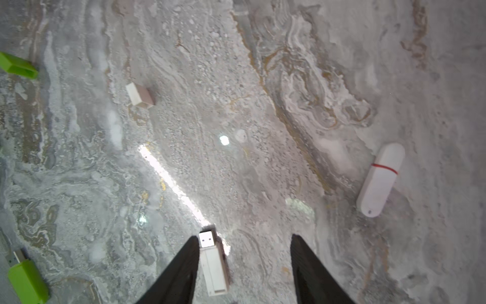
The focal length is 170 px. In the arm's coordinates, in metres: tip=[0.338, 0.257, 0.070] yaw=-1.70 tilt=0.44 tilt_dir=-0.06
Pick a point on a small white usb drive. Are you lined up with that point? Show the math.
Small white usb drive: at (213, 266)
Spot straight below the gripper: (246, 208)
Gap right in the image ≈ -0.028 m
Gap up in the image ≈ -0.047 m
Image right, in the arm's axes = (cos(yaw), sin(yaw)) = (cos(-1.70), sin(-1.70)) = (-0.129, -0.992)
Image up, in the arm's axes = (-sin(yaw), cos(yaw)) = (0.992, -0.129)
Move = gap right * image right + gap up * image up = -0.028 * (-0.129, -0.992) + (-0.047) * (0.992, -0.129) = (-0.043, 0.034) m
New position = tip + move = (0.338, 0.257) + (-0.043, 0.034) = (0.295, 0.291) m
Length of the move = sqrt((-0.043)^2 + 0.034^2) = 0.055 m
Lined up (within 0.02 m)? 0.055 >= 0.02, so no
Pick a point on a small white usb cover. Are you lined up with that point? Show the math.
Small white usb cover: at (383, 170)
Spot straight below the gripper: (246, 208)
Gap right in the image ≈ 0.108 m
Gap up in the image ≈ 0.034 m
Image right, in the arm's axes = (cos(yaw), sin(yaw)) = (cos(-1.70), sin(-1.70)) = (-0.129, -0.992)
Image up, in the arm's axes = (-sin(yaw), cos(yaw)) = (0.992, -0.129)
Move = gap right * image right + gap up * image up = 0.108 * (-0.129, -0.992) + 0.034 * (0.992, -0.129) = (0.020, -0.112) m
New position = tip + move = (0.338, 0.257) + (0.020, -0.112) = (0.358, 0.145) m
Length of the move = sqrt(0.020^2 + (-0.112)^2) = 0.114 m
Lined up (within 0.02 m)? 0.114 >= 0.02, so no
